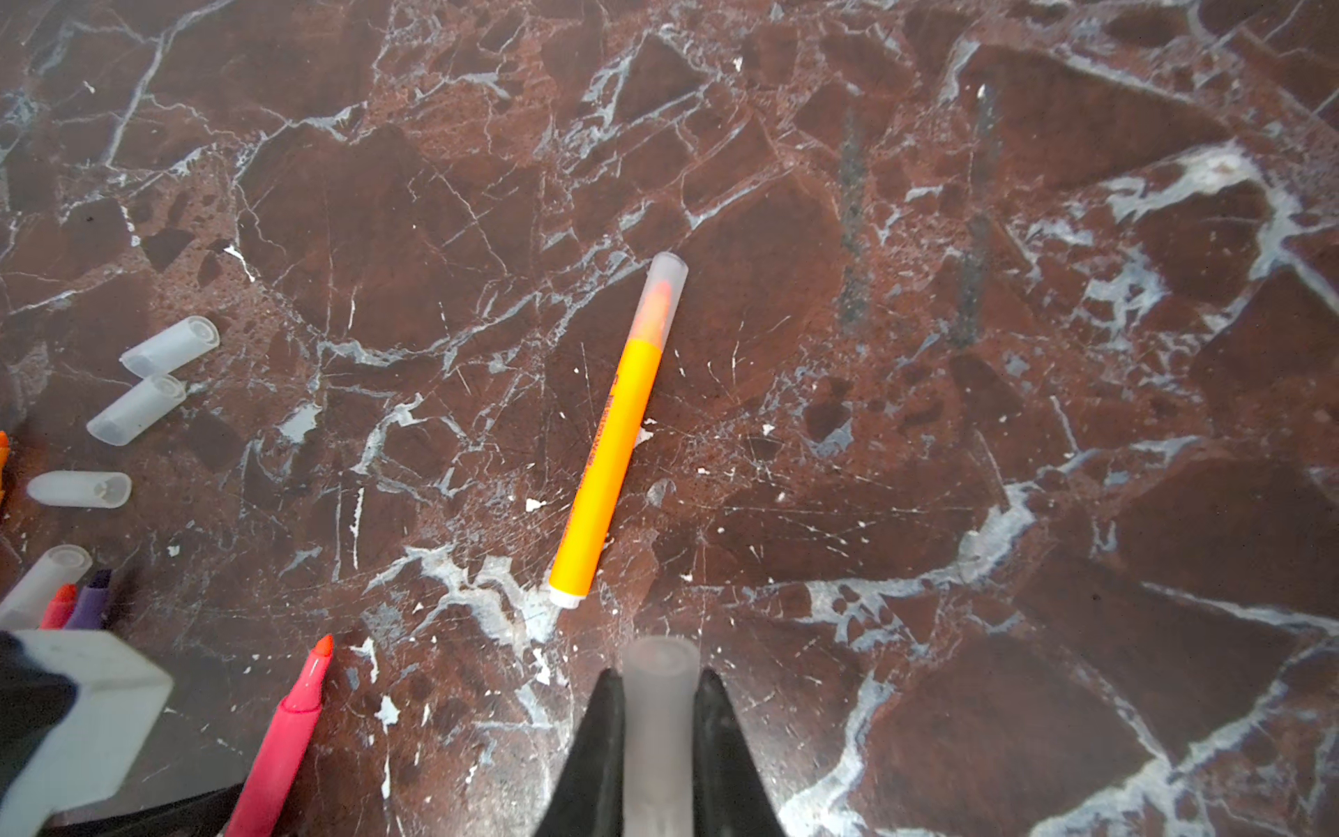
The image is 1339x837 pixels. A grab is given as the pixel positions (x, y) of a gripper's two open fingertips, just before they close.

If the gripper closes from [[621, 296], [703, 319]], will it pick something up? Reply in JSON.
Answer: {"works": false, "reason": "off_balance"}

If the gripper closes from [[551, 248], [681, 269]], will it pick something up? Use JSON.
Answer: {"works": false, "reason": "finger_hits_object"}

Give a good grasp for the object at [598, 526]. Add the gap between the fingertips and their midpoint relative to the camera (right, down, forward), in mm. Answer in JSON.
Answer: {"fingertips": [[584, 407], [668, 435]], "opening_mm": 37, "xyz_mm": [-11, 0, 191]}

